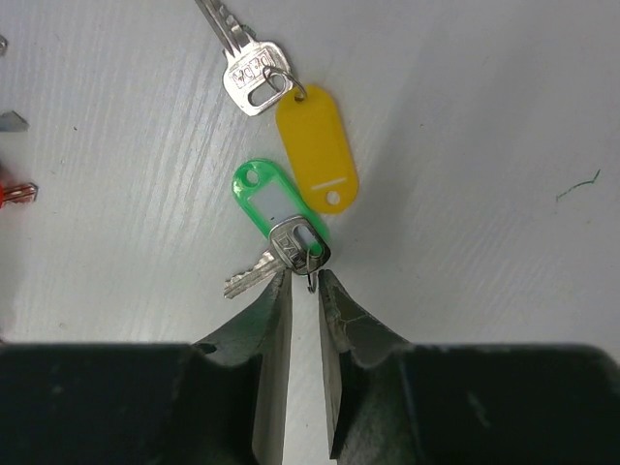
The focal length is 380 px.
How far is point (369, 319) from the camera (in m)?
0.10
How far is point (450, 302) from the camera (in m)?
0.16
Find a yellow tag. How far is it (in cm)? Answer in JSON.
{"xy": [313, 136], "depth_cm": 13.8}
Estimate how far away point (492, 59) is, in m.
0.13
